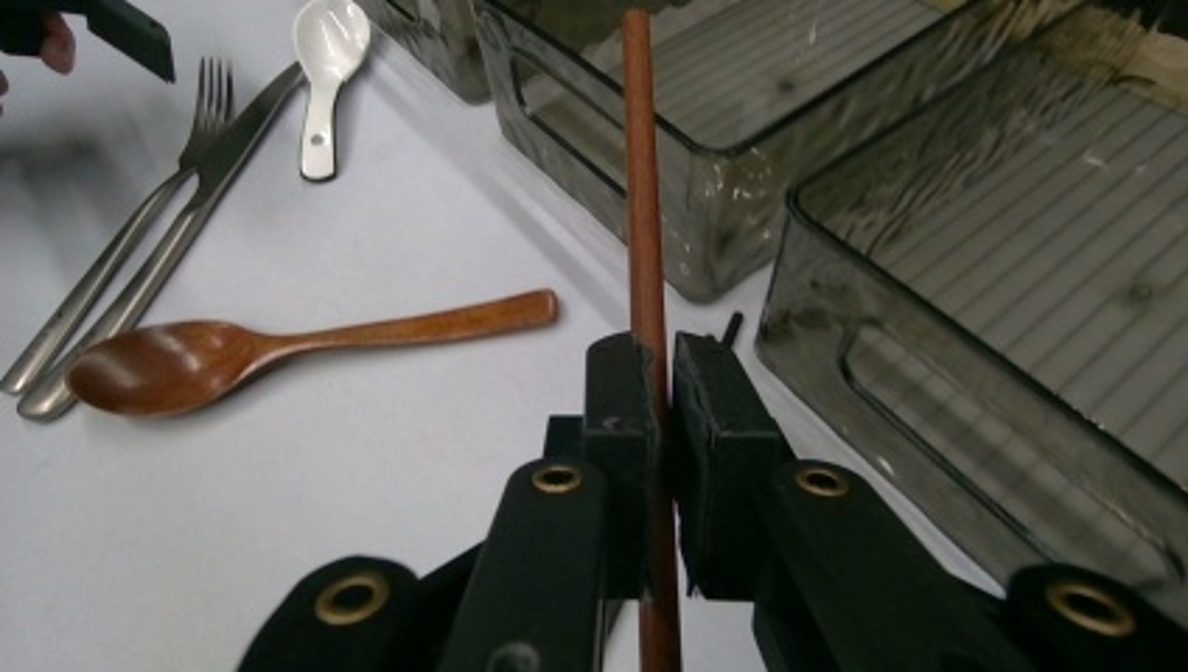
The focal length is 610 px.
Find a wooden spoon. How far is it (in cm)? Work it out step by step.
Location: (166, 368)
Opposite edges: (68, 385), (555, 304)
Apparent size = √((555 - 68)² + (385 - 304)²) = 494 px
Actual size ≈ 18.1 cm
Depth = focal length · actual size / apparent size = 610 · 18.1 / 494 = 22.4 cm
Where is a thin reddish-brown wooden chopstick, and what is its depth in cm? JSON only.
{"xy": [657, 606], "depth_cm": 8.3}
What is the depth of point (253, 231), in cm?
28.6
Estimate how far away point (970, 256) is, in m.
0.24
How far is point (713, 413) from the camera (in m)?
0.07
